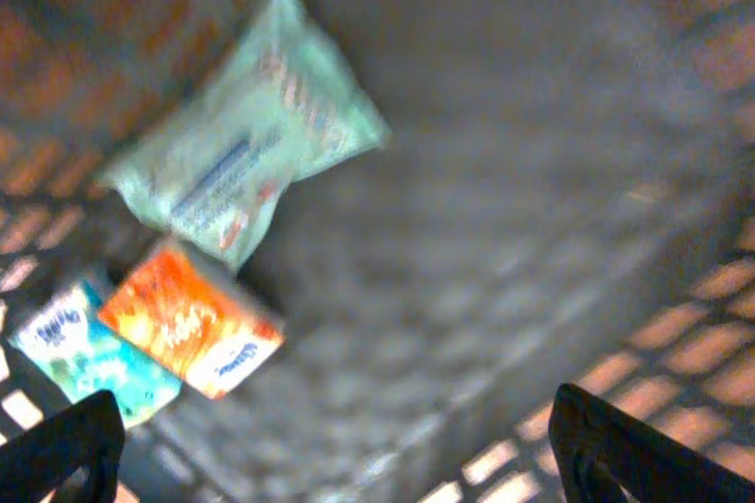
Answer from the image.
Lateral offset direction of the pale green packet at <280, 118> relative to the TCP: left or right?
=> left
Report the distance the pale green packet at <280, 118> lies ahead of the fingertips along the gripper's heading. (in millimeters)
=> 124
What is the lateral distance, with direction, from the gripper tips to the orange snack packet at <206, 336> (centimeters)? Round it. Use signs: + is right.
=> -6
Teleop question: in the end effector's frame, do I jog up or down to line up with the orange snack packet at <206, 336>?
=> down
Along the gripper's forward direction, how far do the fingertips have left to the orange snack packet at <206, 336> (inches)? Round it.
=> 4
